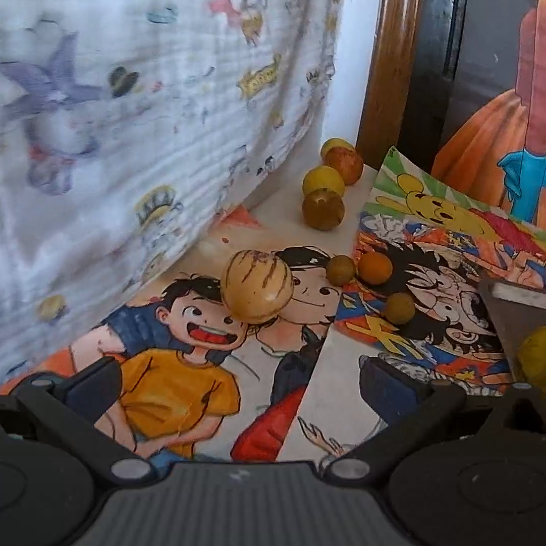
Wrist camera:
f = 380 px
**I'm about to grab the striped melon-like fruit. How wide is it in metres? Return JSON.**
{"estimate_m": 0.050}

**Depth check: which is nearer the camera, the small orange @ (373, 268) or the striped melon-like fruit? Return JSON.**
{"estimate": "striped melon-like fruit"}

